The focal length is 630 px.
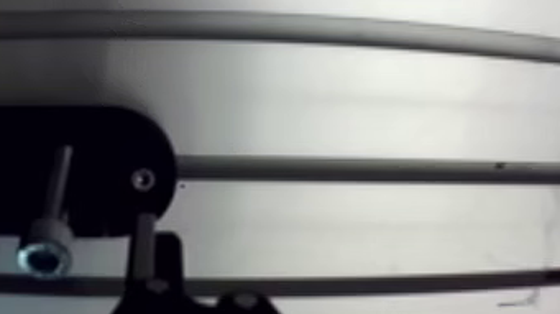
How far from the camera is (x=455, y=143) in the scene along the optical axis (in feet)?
0.76

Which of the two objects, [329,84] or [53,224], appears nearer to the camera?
[53,224]

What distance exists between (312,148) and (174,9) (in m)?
0.07

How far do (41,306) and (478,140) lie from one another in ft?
0.59

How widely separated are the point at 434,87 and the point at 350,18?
0.130 ft

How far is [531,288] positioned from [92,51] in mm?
211

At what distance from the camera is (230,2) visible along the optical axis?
0.20m

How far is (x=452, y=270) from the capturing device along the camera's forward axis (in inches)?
10.00

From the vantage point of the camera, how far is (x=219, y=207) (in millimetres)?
225

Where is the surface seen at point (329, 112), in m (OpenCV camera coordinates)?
(0.017, -0.015, 0.218)

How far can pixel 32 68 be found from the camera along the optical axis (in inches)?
7.68

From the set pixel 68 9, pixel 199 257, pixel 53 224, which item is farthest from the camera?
pixel 199 257

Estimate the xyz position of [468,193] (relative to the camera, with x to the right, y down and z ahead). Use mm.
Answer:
(75, 14, 241)

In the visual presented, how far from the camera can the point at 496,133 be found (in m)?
0.23

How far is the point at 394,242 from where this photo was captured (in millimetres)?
243

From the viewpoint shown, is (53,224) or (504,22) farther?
(504,22)

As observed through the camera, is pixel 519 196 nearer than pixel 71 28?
No

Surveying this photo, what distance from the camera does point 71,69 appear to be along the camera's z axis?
198 mm

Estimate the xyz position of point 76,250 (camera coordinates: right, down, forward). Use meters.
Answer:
(-0.075, 0.035, 0.222)

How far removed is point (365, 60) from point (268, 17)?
0.04 m

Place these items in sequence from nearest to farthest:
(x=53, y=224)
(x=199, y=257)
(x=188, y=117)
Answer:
(x=53, y=224) → (x=188, y=117) → (x=199, y=257)

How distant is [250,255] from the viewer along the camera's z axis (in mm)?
234

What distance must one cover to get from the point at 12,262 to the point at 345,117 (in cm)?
13.5
